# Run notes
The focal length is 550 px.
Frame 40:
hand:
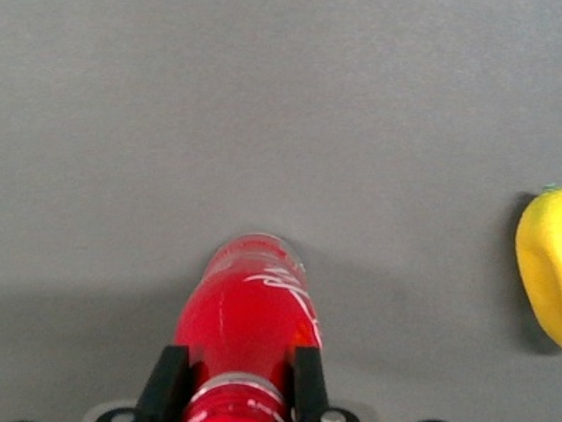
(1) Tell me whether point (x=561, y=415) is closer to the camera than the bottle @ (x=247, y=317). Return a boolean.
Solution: False
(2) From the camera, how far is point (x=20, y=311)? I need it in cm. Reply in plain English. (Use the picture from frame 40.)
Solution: From the lens, point (x=20, y=311) is about 31.1 cm away.
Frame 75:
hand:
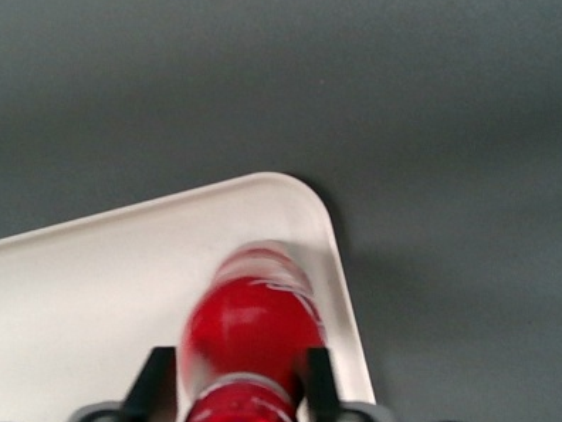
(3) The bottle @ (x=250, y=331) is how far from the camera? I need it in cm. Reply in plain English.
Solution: The distance from the camera to the bottle @ (x=250, y=331) is 15.4 cm.
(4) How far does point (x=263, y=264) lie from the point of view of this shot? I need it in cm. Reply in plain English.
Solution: The estimated depth of point (x=263, y=264) from the camera is 21.0 cm.
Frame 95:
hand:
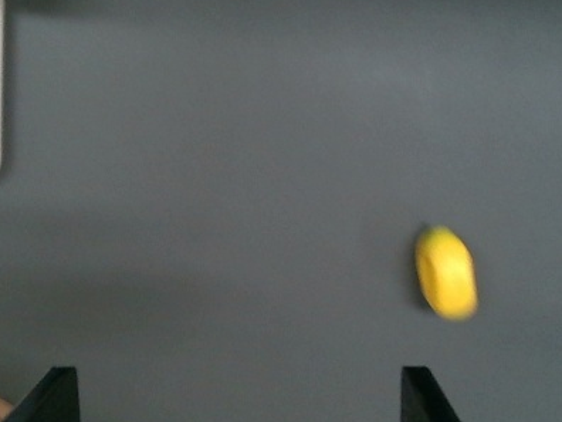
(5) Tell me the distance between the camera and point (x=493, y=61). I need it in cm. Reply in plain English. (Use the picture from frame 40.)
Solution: Measured from the camera, point (x=493, y=61) is 30.0 cm away.
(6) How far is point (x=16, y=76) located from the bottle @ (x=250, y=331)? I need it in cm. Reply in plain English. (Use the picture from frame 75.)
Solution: A straight line from point (x=16, y=76) to the bottle @ (x=250, y=331) would be 25.2 cm long.
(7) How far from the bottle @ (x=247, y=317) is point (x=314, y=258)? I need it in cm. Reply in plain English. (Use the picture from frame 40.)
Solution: As the crow flies, point (x=314, y=258) to the bottle @ (x=247, y=317) is 15.4 cm.
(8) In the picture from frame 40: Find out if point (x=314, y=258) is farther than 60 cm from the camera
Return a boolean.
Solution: False
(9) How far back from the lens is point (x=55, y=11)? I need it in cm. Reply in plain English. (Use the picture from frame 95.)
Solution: The z-distance from the camera to point (x=55, y=11) is 49.0 cm.
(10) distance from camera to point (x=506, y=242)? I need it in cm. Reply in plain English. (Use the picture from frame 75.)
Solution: Point (x=506, y=242) appears at a camera distance of 30.1 cm.
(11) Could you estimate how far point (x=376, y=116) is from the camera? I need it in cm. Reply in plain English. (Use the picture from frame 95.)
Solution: Relative to the camera, point (x=376, y=116) sits at a depth of 53.3 cm.
